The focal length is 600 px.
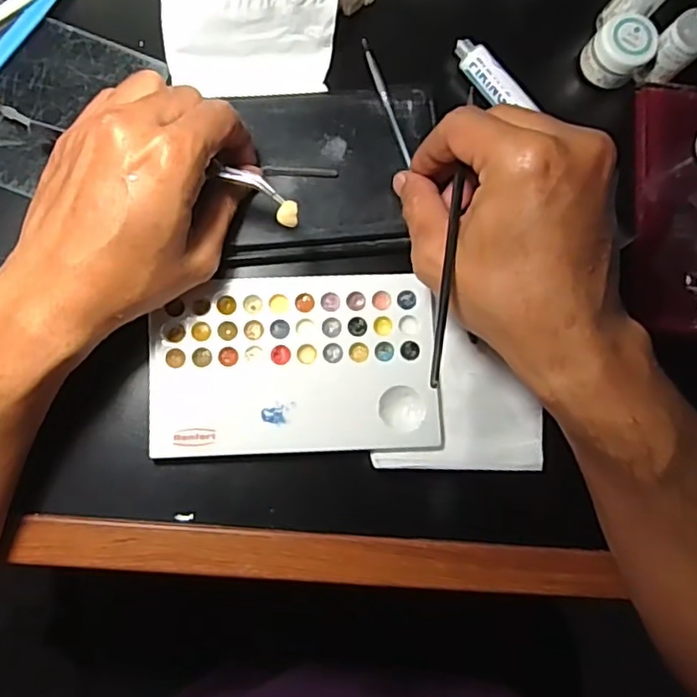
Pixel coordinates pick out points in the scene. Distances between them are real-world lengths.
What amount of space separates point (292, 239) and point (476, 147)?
10.9cm

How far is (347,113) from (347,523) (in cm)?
22.5

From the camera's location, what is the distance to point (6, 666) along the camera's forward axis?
3.259ft

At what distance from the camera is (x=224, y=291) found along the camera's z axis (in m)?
0.311

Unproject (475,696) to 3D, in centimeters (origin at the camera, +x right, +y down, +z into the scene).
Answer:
(9.4, 26.5, 47.2)

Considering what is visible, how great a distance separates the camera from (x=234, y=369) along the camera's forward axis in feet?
1.014

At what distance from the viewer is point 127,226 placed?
23.9 centimetres

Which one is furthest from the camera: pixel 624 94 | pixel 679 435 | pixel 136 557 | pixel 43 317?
pixel 624 94

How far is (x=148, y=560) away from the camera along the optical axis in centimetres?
29.6

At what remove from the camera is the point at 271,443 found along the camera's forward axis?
306mm

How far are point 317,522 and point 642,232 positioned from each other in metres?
0.246

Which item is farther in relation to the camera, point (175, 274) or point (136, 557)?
point (136, 557)

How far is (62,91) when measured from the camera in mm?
319

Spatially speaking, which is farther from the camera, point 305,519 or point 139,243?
point 305,519

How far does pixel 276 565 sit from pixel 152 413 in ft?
0.330

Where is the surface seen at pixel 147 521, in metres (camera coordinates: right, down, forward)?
(-0.105, 0.090, 0.301)

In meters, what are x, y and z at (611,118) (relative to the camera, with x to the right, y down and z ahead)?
(0.162, -0.143, 0.388)

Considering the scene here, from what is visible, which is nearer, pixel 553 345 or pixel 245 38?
pixel 553 345

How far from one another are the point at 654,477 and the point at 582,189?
0.403ft

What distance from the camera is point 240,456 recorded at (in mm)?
305

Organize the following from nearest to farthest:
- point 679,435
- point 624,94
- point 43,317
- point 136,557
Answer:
point 43,317
point 679,435
point 136,557
point 624,94

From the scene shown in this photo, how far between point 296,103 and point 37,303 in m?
0.180

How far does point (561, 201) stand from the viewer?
24.5cm
